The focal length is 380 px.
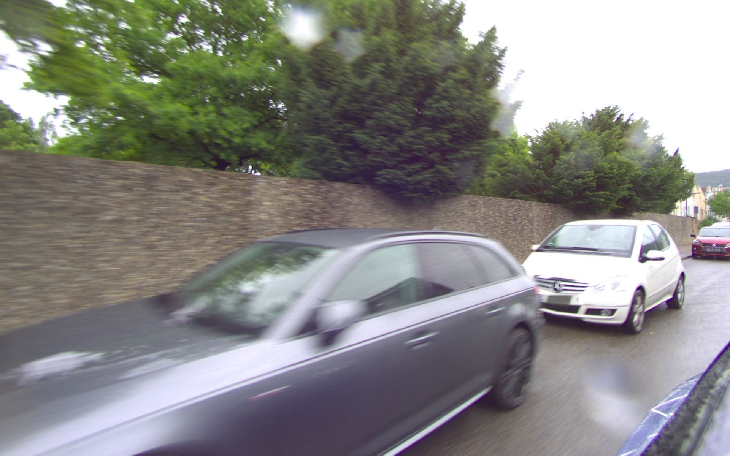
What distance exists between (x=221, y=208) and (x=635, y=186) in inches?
719

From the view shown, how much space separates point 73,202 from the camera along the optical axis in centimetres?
458

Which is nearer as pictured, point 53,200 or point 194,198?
point 53,200

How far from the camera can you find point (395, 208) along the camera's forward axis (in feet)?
27.2

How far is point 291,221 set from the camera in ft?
21.7

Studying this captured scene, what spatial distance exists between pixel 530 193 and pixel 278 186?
1188cm

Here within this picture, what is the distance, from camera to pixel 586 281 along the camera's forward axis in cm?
541

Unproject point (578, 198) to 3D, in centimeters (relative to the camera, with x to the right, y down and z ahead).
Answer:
(845, -96, 1465)

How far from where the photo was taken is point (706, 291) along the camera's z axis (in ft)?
27.9

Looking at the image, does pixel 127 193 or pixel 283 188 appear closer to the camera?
pixel 127 193

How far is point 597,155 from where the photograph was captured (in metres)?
14.3

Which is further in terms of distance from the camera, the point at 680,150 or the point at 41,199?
the point at 680,150

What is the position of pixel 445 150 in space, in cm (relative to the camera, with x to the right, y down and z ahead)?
(176, -146, 780)

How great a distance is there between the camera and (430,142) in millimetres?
7135

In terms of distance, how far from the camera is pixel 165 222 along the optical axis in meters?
5.25

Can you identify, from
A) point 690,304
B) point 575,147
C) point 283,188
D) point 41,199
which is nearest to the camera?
point 41,199

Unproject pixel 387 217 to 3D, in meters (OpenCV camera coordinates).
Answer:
(0.58, -0.13, 8.13)

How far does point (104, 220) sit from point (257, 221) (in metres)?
2.09

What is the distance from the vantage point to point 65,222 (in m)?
4.53

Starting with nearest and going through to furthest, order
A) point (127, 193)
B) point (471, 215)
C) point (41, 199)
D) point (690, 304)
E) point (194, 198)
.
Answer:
point (41, 199) < point (127, 193) < point (194, 198) < point (690, 304) < point (471, 215)

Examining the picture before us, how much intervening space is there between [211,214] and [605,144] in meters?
14.6

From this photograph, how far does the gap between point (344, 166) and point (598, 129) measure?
1234cm

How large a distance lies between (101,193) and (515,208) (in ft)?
35.2
